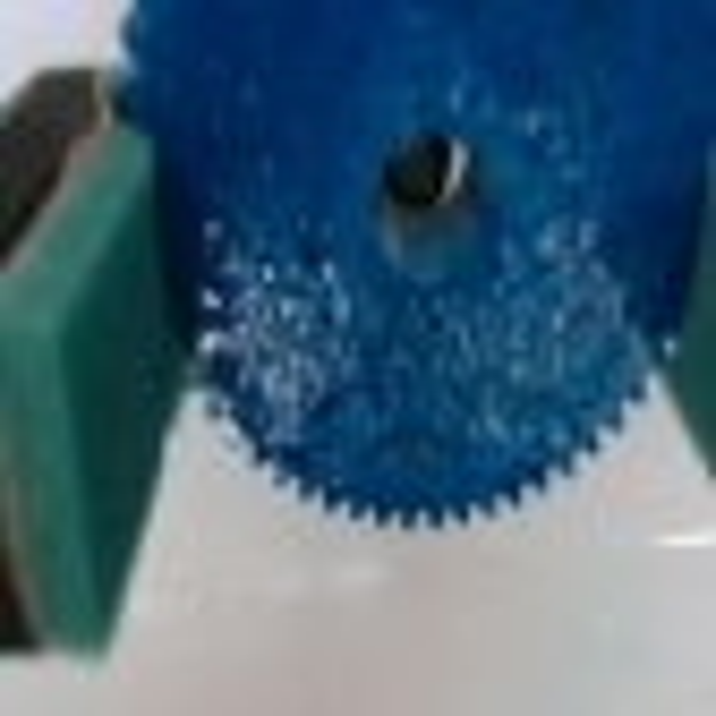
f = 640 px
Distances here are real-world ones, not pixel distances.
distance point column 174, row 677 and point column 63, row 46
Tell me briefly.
I'd say 409 millimetres.
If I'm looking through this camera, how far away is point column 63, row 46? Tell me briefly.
The depth is 311 millimetres.
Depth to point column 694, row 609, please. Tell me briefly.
Roughly 400 millimetres from the viewpoint.
